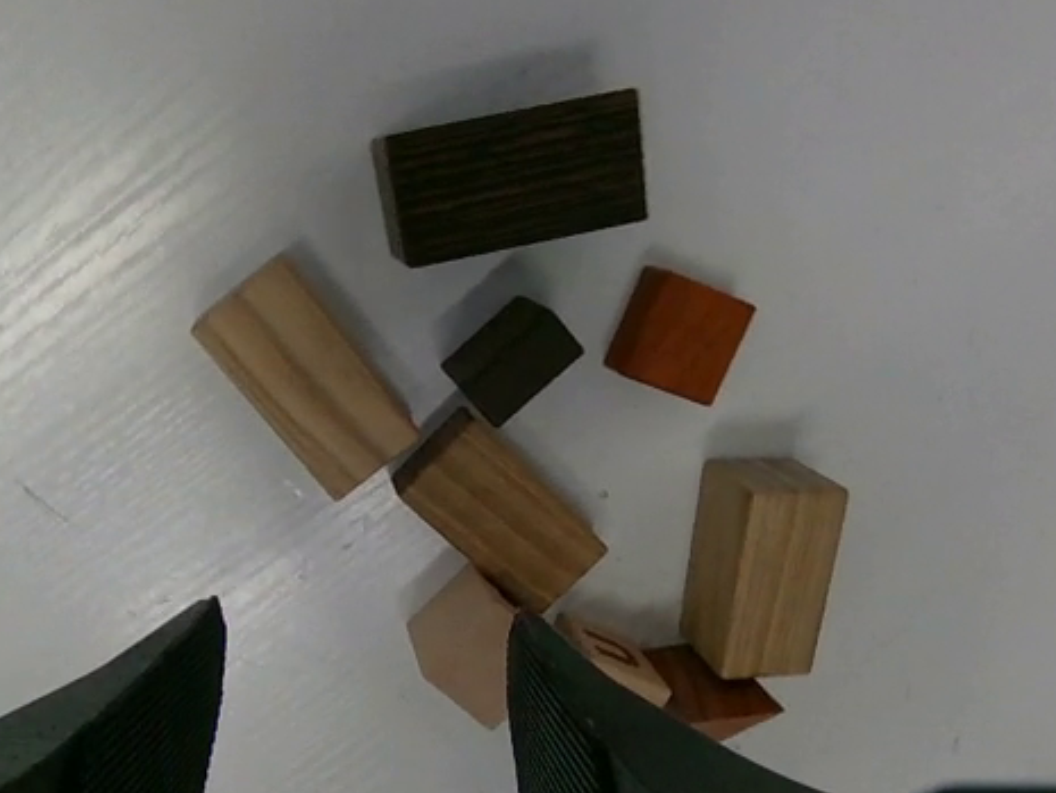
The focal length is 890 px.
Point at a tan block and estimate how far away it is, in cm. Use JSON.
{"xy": [303, 376], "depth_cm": 22.8}
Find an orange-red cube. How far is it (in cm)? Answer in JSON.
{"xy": [680, 335], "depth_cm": 23.8}
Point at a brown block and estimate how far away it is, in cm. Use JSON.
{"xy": [498, 507], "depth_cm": 24.8}
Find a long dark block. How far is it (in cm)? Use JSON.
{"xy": [509, 176], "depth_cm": 20.3}
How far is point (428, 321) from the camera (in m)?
0.241
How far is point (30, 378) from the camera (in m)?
0.231
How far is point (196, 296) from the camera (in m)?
0.230
